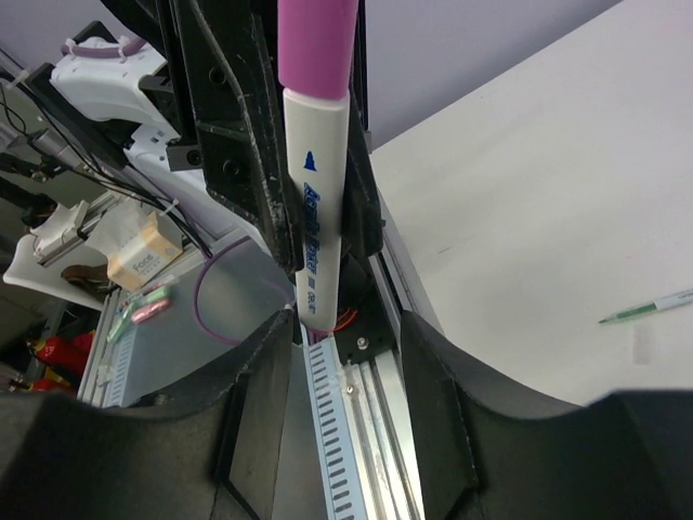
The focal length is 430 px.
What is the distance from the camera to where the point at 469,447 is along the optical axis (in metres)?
0.063

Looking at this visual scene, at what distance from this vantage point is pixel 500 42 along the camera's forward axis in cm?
67.4

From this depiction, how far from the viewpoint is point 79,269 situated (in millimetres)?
1511

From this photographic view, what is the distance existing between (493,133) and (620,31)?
229 millimetres

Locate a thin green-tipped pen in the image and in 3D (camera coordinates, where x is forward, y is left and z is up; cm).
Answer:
(649, 309), at (37.1, -26.4, -4.0)

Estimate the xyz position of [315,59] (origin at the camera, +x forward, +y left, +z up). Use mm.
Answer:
(76, 6, 37)

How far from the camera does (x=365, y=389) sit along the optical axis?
462 mm

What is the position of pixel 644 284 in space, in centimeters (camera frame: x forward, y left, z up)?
(38.5, -27.0, -1.8)

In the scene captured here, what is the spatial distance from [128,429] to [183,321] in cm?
72.1

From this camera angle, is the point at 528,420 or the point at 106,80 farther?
the point at 106,80

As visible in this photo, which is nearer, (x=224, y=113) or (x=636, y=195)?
(x=224, y=113)

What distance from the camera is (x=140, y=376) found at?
0.683 meters

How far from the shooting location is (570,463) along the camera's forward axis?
0.136 ft

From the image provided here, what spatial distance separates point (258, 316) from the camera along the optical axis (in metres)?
0.624

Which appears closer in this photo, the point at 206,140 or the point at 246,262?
the point at 206,140

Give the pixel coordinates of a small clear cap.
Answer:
(646, 345)

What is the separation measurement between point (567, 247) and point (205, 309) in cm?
54.3

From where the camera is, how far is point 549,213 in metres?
0.480
